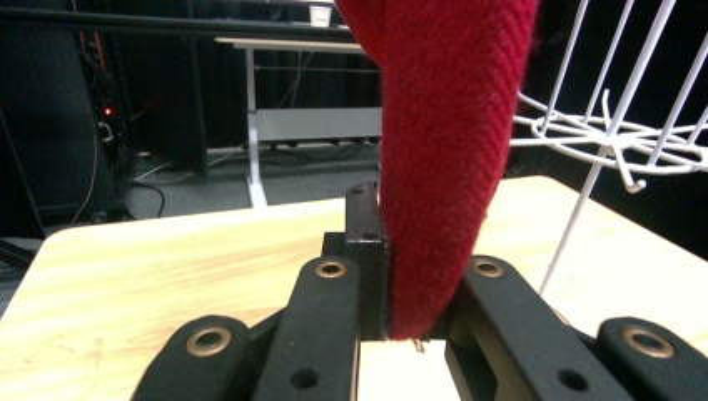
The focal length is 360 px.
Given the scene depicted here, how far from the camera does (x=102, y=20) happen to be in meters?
0.820

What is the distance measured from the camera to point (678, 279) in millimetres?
453

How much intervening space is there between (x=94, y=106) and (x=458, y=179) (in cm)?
152.9

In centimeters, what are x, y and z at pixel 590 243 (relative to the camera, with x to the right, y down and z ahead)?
(33.4, 6.0, 51.0)

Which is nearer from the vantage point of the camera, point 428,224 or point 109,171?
point 428,224

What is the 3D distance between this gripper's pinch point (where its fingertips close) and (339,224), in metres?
0.381

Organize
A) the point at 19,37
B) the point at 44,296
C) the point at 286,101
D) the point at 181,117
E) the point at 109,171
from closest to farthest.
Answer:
the point at 44,296, the point at 19,37, the point at 109,171, the point at 181,117, the point at 286,101

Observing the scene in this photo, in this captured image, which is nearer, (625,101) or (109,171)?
(625,101)

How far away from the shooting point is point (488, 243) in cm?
48.5

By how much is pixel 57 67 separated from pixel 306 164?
111.8 centimetres

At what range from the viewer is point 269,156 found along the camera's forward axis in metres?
2.049

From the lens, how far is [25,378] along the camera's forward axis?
268 mm

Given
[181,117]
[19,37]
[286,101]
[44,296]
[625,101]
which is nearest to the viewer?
[625,101]

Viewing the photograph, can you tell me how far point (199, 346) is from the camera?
0.187 feet

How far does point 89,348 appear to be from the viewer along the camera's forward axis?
11.52 inches

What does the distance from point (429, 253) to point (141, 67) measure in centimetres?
185.0

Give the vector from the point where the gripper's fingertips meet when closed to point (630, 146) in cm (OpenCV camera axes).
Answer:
(16.8, -3.7, 12.0)

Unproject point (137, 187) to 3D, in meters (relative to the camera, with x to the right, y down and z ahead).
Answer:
(-0.978, -0.058, 1.628)

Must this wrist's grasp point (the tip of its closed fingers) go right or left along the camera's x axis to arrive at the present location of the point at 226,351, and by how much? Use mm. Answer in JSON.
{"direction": "left", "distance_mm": 29}

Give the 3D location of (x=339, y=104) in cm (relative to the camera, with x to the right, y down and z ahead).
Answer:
(-7.2, -48.1, 180.9)

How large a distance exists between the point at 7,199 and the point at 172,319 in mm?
1175

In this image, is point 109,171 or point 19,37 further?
point 109,171

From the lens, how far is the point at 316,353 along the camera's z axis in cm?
5.3

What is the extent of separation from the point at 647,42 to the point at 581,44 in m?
1.299

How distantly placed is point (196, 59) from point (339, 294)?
5.019ft

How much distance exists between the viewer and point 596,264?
465 mm

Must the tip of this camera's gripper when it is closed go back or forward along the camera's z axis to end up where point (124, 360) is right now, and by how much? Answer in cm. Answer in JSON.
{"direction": "forward", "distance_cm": 17.5}
